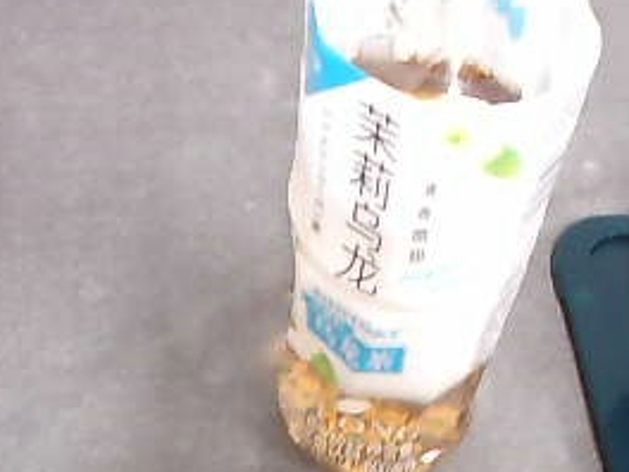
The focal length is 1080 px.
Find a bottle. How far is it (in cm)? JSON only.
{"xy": [451, 27], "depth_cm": 21.2}
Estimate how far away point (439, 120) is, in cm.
21.9
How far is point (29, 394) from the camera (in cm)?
33.9
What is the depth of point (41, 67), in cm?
41.0
